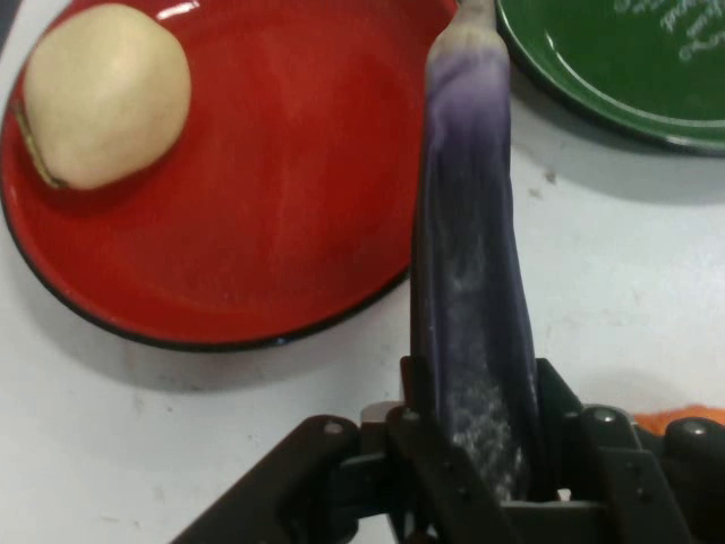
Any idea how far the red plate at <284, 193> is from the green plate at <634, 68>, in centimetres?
Looks like 18.9 cm.
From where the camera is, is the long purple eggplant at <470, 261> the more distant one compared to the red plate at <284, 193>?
nope
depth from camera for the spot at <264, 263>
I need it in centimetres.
It's about 33.8 cm away.
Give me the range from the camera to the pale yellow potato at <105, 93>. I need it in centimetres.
Depth: 31.1 cm.
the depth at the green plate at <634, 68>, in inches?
It's about 13.9 in away.
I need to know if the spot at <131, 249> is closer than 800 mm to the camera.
yep
